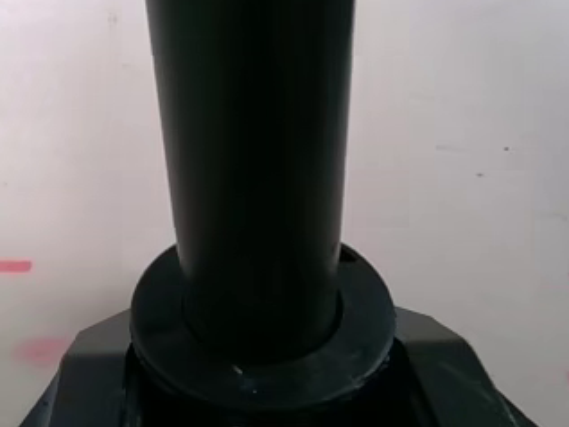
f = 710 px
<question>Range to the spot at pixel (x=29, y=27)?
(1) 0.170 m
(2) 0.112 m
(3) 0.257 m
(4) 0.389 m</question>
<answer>1</answer>
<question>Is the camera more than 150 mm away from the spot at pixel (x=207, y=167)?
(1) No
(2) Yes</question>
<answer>1</answer>
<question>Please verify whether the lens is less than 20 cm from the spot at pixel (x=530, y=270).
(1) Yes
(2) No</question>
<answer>1</answer>
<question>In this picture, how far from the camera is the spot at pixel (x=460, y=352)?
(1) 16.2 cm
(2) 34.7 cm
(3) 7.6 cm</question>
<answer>3</answer>
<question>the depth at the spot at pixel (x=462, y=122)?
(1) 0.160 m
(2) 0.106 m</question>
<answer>1</answer>
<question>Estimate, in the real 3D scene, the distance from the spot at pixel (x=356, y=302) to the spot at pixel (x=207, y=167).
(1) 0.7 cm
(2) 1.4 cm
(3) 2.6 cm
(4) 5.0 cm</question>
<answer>3</answer>
